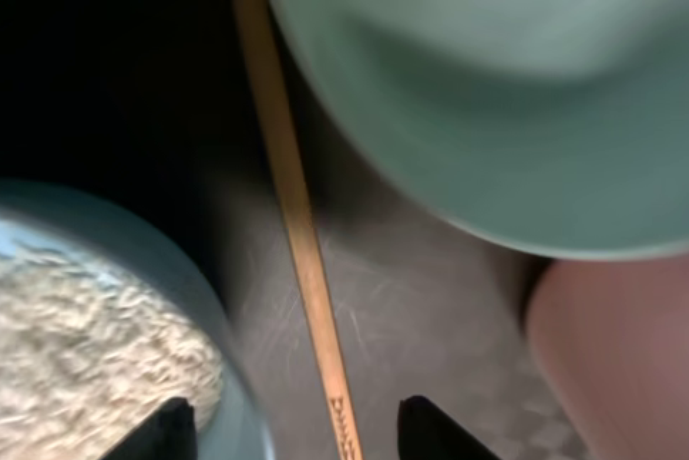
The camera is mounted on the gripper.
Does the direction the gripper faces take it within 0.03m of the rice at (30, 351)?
No
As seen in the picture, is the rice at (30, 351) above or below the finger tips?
Above
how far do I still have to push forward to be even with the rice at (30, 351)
About 0.024m
